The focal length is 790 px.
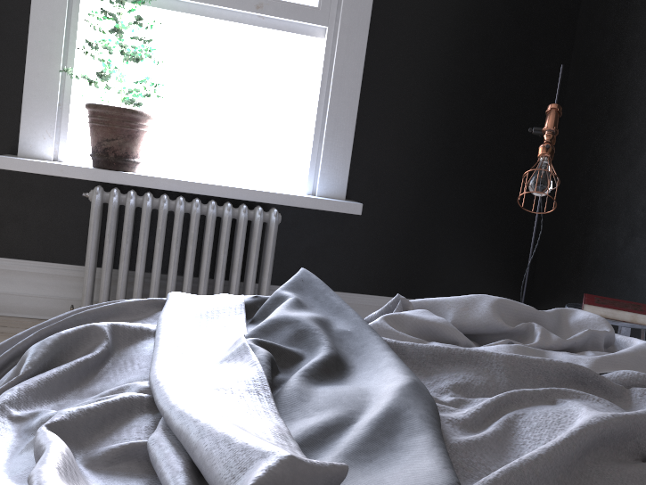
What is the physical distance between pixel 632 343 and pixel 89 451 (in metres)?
1.60

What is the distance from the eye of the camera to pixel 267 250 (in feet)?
14.8

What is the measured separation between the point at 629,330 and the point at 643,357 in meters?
1.16

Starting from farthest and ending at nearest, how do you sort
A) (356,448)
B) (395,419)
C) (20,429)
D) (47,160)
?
1. (47,160)
2. (20,429)
3. (395,419)
4. (356,448)

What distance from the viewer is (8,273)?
4.60 meters

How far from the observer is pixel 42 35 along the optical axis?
4.37 meters

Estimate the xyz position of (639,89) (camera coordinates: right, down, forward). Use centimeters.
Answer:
(174, -84, 426)

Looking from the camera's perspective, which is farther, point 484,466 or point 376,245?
point 376,245

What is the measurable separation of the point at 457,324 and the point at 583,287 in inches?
105

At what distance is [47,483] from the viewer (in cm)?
89

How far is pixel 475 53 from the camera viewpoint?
4954mm

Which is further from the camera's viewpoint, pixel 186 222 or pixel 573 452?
pixel 186 222

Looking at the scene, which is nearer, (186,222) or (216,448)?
(216,448)

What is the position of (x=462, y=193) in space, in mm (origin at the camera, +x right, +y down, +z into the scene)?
(897, -313, 5057)

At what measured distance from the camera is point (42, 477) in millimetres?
903

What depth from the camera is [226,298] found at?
2.23 m

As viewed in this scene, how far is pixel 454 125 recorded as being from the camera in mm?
4989

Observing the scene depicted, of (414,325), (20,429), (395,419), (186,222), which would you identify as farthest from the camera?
(186,222)

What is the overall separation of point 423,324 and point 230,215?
2.48 metres

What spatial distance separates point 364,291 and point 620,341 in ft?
9.29

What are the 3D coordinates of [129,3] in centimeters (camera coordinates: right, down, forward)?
(-103, -128, 432)

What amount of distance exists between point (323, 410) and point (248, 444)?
0.38 m

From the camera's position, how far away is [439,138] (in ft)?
16.4
